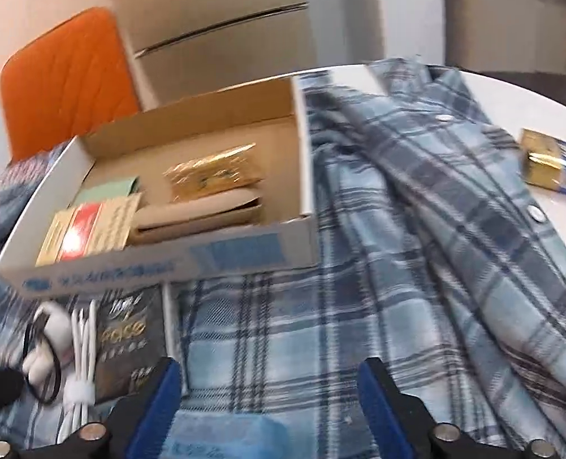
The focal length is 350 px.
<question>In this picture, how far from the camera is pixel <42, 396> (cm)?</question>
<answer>I'd say 16.1cm.</answer>
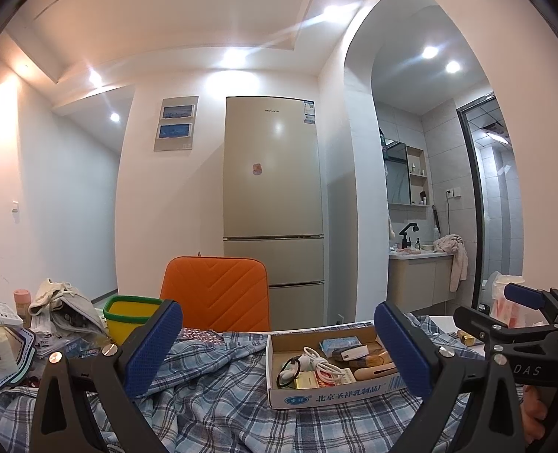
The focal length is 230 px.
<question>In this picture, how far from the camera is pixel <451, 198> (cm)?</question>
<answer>I'd say 171.1cm.</answer>
